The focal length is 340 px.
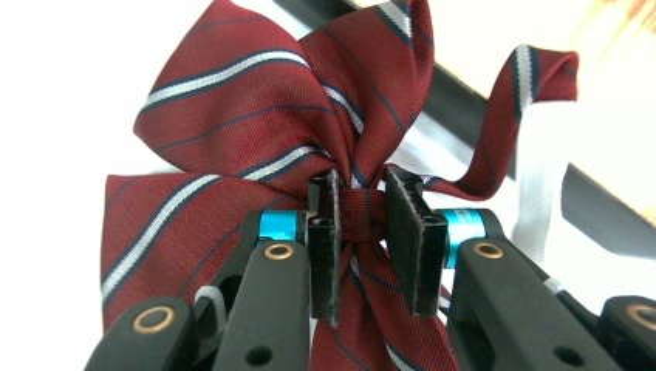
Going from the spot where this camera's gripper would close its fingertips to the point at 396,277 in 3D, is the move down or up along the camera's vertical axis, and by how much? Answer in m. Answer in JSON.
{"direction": "down", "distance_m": 0.017}

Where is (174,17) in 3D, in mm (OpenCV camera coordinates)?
(-61, -67, 133)

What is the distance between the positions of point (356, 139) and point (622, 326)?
67 mm

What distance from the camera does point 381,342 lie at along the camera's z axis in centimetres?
8.7

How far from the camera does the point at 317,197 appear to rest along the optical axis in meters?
0.09

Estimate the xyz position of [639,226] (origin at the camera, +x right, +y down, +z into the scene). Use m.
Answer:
(0.099, 0.013, 0.106)

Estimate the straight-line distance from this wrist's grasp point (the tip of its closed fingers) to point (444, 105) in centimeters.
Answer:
5.0

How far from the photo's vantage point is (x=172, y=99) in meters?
0.10

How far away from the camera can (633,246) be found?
11.7 cm

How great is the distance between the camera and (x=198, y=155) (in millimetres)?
98

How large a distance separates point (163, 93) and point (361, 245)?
0.07 meters

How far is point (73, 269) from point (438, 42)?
158 mm

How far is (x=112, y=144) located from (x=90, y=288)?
0.05 meters

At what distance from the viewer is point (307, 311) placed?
0.05 m

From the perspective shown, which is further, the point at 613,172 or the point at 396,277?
the point at 613,172

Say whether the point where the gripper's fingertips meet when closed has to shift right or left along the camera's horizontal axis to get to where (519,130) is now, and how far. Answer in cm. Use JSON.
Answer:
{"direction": "right", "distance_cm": 3.6}

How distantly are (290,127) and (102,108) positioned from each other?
3.27 inches

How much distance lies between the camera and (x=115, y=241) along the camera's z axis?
0.10 metres

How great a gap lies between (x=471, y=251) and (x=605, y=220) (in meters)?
0.08

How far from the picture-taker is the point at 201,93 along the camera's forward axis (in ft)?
0.32

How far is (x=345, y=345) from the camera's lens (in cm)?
8.9

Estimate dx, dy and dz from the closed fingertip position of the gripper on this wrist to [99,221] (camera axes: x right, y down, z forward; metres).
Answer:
(-0.092, 0.007, 0.009)

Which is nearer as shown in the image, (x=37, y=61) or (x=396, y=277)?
(x=396, y=277)

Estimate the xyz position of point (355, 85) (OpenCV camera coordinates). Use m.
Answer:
(0.007, -0.027, 0.091)

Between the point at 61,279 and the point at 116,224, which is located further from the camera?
the point at 61,279
